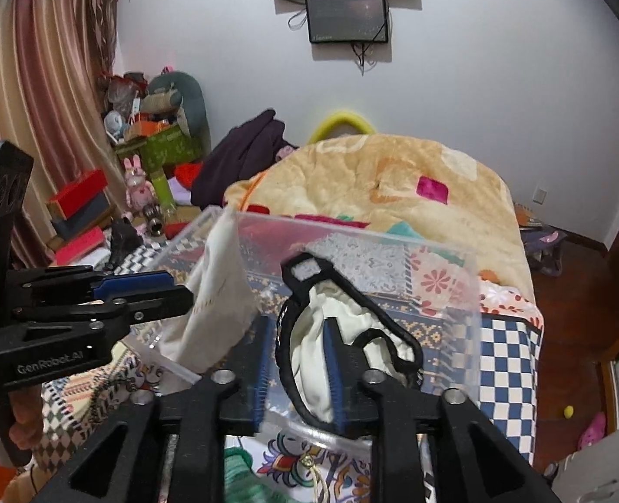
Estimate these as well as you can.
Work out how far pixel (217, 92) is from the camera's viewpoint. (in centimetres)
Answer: Somewhere near 141.8 centimetres.
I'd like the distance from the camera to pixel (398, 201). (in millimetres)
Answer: 568 millimetres or so.
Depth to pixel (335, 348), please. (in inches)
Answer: About 3.8 inches from the camera.
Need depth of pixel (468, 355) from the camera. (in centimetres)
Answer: It's 13.3 centimetres away.
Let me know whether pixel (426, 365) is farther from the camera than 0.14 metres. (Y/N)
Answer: Y
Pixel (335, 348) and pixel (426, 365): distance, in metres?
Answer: Somewhere around 0.144 metres.
